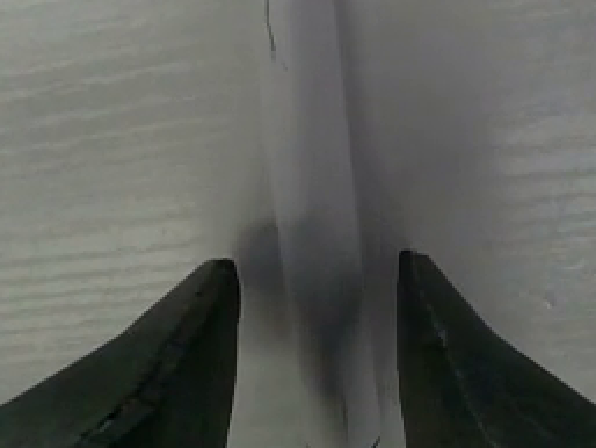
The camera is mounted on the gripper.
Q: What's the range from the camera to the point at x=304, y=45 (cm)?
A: 14.1
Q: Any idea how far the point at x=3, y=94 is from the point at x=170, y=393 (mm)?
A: 75
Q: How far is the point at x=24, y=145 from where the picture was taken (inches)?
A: 6.0
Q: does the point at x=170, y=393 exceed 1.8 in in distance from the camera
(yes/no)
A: yes
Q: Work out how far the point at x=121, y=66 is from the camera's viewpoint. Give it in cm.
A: 14.6
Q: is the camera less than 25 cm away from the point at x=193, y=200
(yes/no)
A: yes
